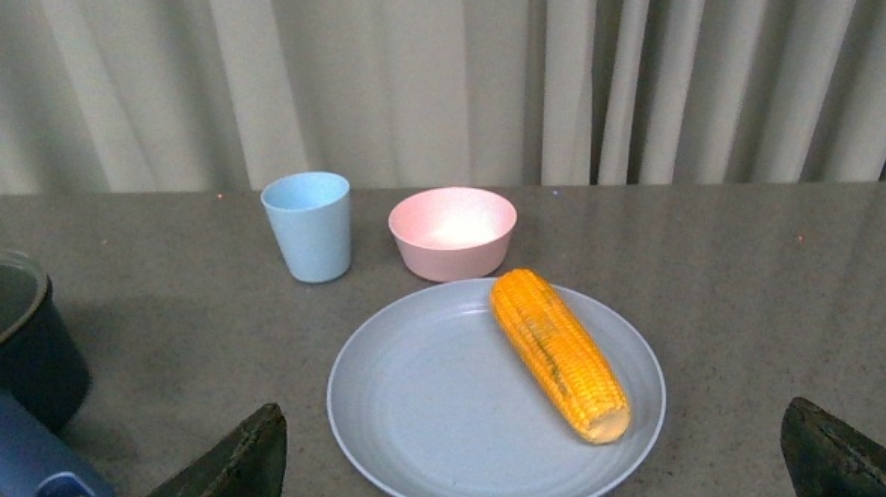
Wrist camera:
Moving straight along its axis, the tool tip reaches the level of the corn seen at (x=547, y=335) after 10.3 inches.
Moving straight along its axis, the tool tip reaches the level of the plate seen at (x=440, y=414) after 9.2 inches.
In the left-right direction, the corn seen at (x=547, y=335) is displaced from the claw by 1.4 inches right.
